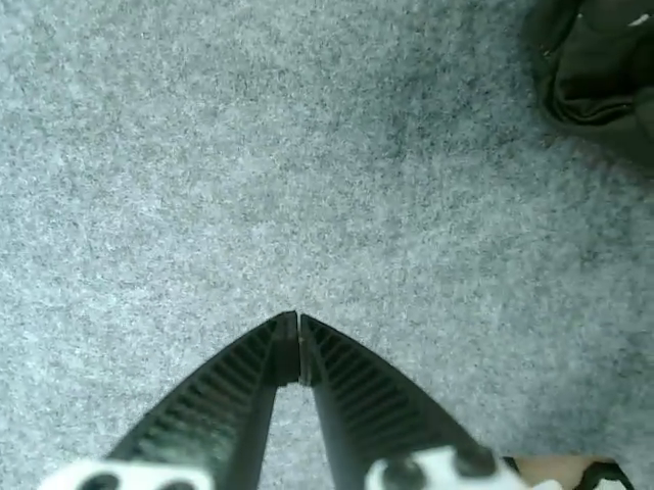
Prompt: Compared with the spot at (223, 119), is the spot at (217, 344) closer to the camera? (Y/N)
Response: N

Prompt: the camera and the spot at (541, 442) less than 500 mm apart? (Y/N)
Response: Y

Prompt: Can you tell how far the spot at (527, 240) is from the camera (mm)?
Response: 201

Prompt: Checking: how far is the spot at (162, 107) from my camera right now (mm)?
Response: 195

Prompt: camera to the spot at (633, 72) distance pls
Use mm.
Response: 163

